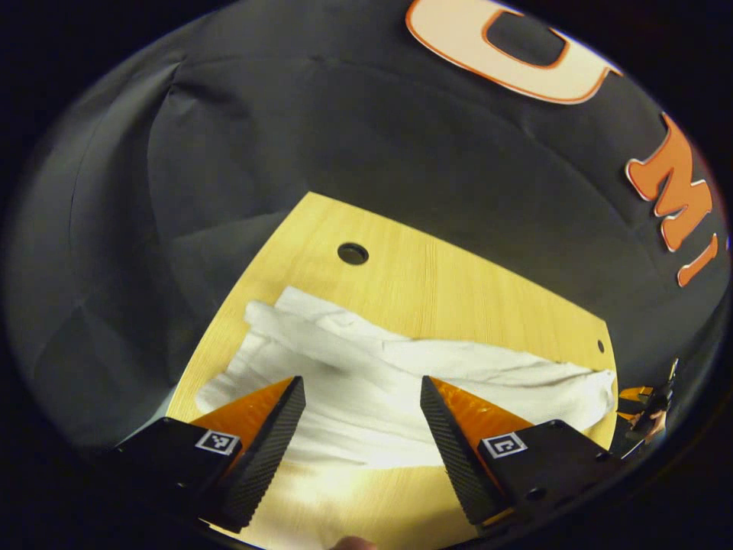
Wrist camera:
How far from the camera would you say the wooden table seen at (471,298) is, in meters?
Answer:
0.468 m
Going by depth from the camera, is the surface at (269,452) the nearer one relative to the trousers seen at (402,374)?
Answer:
yes
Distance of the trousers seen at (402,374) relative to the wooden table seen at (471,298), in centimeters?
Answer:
25.4 cm
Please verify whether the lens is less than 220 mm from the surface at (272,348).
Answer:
no
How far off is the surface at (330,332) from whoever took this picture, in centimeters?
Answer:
31.9 cm
